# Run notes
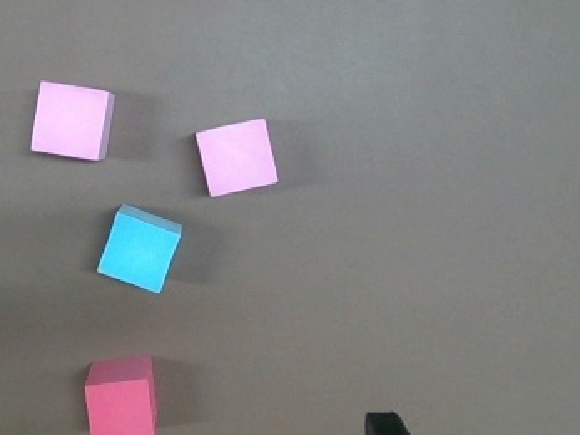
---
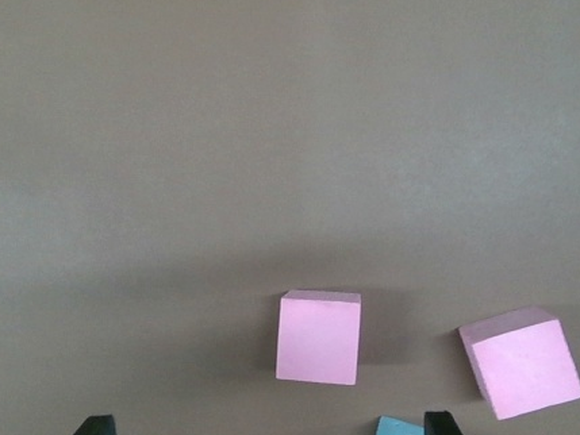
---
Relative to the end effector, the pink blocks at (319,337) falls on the right.
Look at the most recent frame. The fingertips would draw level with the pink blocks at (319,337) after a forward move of 221 mm.
